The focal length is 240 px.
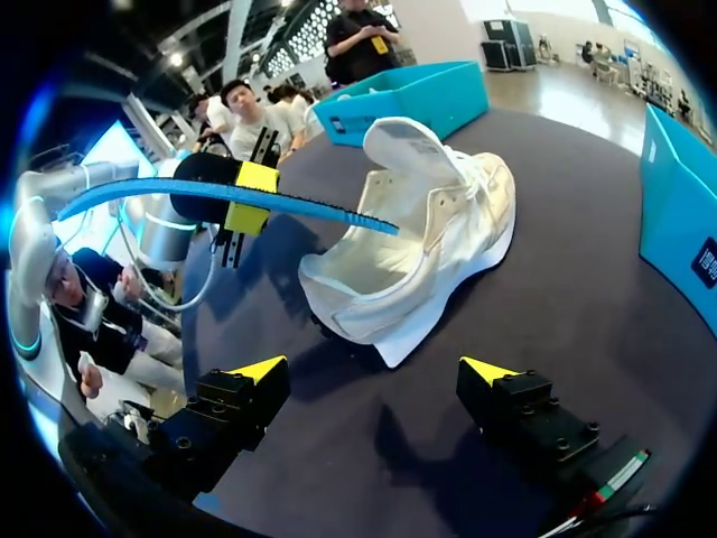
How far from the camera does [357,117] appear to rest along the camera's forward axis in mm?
430

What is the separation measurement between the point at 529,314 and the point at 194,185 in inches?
10.33

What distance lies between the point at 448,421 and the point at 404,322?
98mm

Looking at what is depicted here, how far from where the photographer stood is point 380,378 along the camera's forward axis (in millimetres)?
214

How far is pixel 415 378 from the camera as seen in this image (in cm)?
20.2

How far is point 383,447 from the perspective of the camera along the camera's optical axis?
17.2cm

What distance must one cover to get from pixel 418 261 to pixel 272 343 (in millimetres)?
234

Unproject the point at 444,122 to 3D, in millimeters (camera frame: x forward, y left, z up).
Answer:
(391, -142, 310)

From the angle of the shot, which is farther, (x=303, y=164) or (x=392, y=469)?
(x=303, y=164)

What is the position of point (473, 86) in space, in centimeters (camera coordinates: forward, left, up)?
(37.6, -22.7, 43.3)

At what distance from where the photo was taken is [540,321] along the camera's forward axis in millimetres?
179

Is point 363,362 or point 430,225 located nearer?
point 430,225

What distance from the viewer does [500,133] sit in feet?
1.201

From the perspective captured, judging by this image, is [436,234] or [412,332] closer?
[436,234]

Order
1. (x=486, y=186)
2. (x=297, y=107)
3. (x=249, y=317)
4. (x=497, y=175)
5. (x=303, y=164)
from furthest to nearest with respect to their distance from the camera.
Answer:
1. (x=297, y=107)
2. (x=303, y=164)
3. (x=249, y=317)
4. (x=497, y=175)
5. (x=486, y=186)

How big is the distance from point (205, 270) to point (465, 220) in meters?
0.638

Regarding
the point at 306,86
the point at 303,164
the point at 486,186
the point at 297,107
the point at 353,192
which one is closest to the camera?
the point at 486,186

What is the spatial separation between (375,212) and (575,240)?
236 mm

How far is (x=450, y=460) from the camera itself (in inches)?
5.73

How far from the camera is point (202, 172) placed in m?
0.160

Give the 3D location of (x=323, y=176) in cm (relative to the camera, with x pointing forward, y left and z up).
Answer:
(51.6, 12.1, 23.5)

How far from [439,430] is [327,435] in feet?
0.365

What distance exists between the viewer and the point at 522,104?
1798 mm
